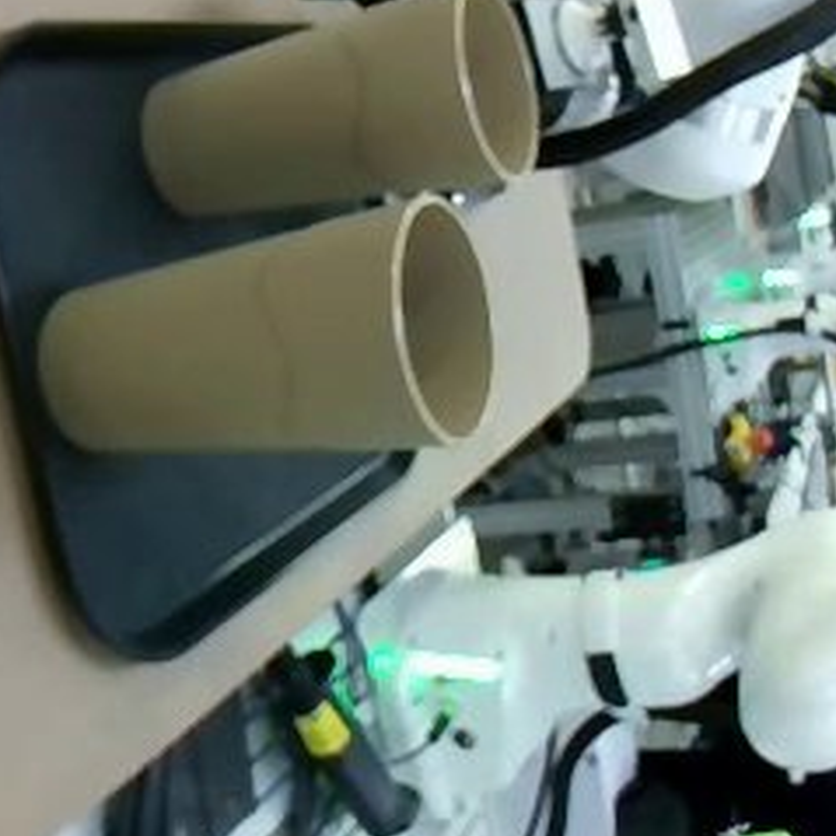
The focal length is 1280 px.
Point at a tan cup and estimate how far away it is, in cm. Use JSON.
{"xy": [330, 337], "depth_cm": 40.6}
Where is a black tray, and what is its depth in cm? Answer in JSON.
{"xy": [159, 540], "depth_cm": 53.9}
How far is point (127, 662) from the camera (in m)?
0.514
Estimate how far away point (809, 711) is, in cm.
84.1
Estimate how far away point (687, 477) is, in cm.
228.8
